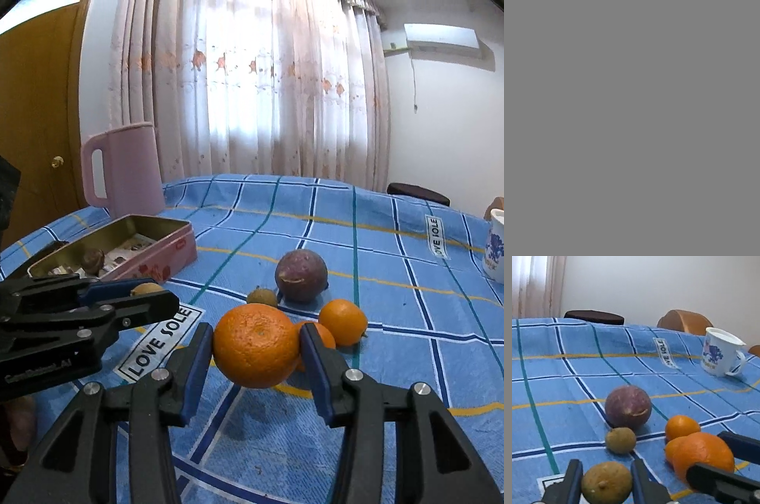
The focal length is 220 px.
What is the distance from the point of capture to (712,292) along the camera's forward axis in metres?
2.427

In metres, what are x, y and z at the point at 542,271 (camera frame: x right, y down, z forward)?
(-0.852, -1.080, 1.816)

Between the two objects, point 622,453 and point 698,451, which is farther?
point 622,453

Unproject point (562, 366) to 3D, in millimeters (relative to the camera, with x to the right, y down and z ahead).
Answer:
(-125, -26, 367)

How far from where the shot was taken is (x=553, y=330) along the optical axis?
41.1 cm

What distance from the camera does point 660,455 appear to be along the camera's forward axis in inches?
8.41

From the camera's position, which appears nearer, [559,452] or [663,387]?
[559,452]

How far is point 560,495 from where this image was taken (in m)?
0.077

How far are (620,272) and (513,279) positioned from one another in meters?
1.299

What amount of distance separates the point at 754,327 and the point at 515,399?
117.86 inches

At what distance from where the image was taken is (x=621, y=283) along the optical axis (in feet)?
7.907

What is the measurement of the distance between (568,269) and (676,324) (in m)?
1.554

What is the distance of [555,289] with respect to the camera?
217.8cm

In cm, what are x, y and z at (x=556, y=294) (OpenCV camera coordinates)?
(-84.4, -98.0, 221.5)

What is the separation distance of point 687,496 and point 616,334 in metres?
0.369

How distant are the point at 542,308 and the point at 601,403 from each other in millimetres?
2039

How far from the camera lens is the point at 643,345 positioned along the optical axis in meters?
0.489

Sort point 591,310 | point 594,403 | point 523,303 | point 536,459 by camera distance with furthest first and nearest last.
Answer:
point 591,310
point 523,303
point 594,403
point 536,459

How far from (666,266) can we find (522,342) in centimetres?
239.2

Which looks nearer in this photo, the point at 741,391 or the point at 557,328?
the point at 557,328

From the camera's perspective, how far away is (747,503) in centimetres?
9.2

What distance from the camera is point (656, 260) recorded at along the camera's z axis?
7.526ft

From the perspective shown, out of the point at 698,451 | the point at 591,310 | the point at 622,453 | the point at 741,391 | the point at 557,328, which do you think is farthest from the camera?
the point at 591,310
